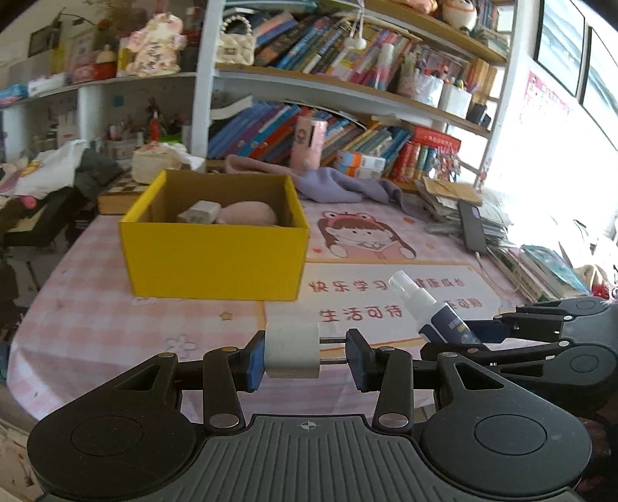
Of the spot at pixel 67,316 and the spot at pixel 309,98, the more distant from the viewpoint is the spot at pixel 309,98.
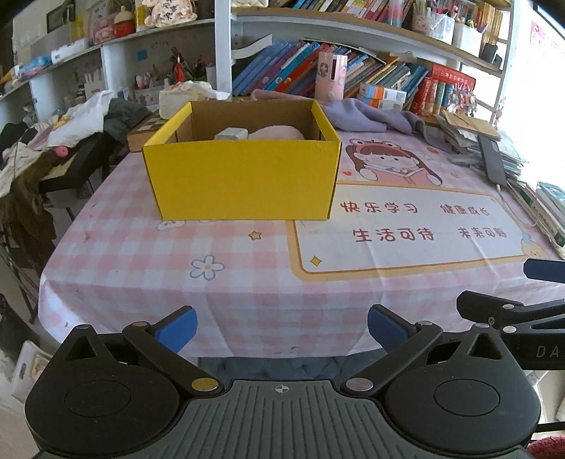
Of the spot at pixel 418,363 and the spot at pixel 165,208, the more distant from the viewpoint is the spot at pixel 165,208.
